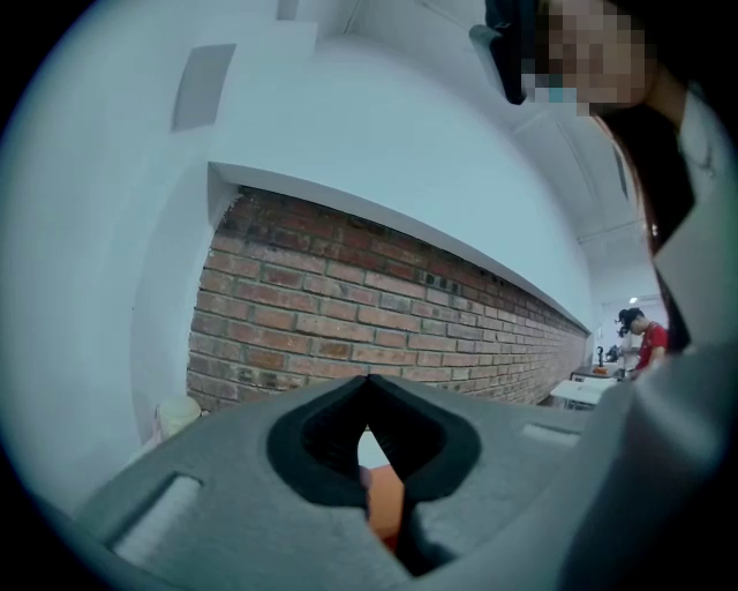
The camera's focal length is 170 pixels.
| camera range to the spot at (392, 263) | 0.592 metres |
| distance camera to the spot at (386, 313) | 0.567 metres |
| depth reading for the spot at (526, 233) | 0.757 metres |
| sensor-to-spot at (390, 149) distance | 0.456 metres |
| Distance (the spot at (340, 299), the spot at (526, 233)) | 1.065 metres |
